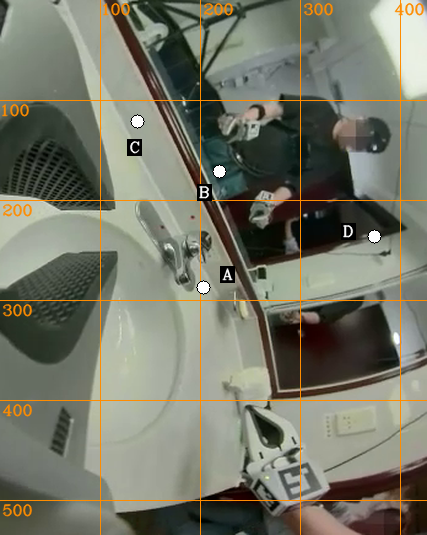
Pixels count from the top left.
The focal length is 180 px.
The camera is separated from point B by ninety-eight centimetres.
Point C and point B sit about seventy-three centimetres from each other.
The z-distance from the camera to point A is fifty-nine centimetres.
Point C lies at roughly thirty-two centimetres from the camera.
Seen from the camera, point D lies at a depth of one hundred eight centimetres.
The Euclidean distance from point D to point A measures one hundred thirty-one centimetres.
